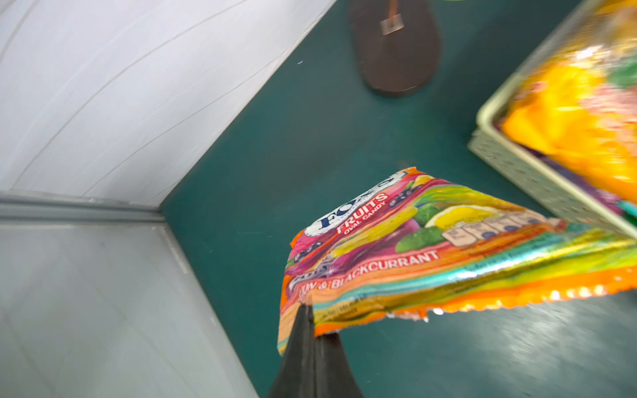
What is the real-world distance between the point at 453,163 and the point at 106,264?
561mm

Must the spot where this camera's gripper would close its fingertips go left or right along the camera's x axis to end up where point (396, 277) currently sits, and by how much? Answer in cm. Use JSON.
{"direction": "right", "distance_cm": 2.7}

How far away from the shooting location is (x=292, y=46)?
42.5 centimetres

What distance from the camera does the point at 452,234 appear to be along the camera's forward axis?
7.9 centimetres

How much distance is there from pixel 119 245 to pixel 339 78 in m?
0.481

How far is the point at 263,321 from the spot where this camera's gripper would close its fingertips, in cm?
33.3

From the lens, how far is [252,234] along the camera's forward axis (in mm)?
403

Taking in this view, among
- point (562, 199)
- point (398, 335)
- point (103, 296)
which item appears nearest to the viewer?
point (562, 199)

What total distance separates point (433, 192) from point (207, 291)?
0.443m

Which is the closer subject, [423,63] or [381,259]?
[381,259]

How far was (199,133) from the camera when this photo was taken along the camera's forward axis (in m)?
0.428

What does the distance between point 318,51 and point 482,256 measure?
433 mm

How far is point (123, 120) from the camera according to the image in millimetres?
311

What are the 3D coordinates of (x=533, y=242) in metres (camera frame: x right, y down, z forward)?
(0.061, 0.013, 0.062)

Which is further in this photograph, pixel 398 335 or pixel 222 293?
pixel 222 293

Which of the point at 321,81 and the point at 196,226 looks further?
the point at 196,226

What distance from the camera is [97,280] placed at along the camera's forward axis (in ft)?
1.121

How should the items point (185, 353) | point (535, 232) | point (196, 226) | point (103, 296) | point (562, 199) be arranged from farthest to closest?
1. point (196, 226)
2. point (185, 353)
3. point (103, 296)
4. point (562, 199)
5. point (535, 232)

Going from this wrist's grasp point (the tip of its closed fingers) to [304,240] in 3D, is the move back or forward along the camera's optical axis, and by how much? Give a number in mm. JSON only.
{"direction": "forward", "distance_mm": 32}

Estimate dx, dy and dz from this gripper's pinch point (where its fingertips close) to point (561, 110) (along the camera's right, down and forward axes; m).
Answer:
(0.221, -0.119, 0.103)

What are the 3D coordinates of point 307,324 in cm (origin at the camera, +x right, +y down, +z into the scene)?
(-0.3, 4.4, 8.0)

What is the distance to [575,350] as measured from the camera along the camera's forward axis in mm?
254

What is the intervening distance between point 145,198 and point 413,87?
526 millimetres

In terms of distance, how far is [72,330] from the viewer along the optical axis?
0.290m

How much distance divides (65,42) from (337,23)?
0.373 metres

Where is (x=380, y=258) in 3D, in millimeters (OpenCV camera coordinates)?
(25, 24, 86)

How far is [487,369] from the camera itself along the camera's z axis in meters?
0.276
